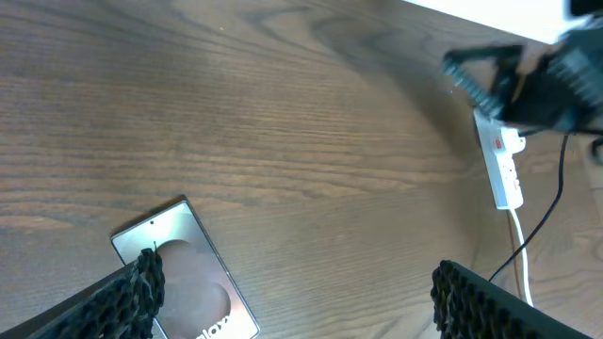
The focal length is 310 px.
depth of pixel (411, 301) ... 442 mm
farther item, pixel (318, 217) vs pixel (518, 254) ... Pixel (518, 254)
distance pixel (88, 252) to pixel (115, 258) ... 23 mm
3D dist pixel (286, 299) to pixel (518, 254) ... 493 mm
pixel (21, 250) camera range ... 257 mm
